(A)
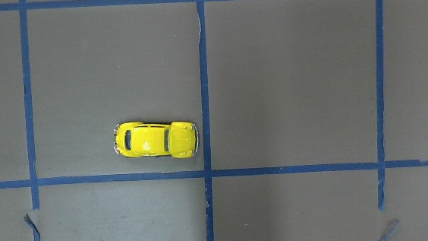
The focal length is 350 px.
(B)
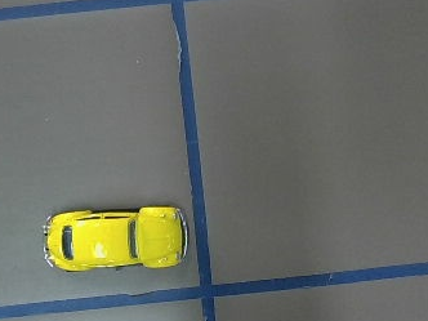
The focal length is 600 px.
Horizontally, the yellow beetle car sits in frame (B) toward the left.
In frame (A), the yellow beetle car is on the left.
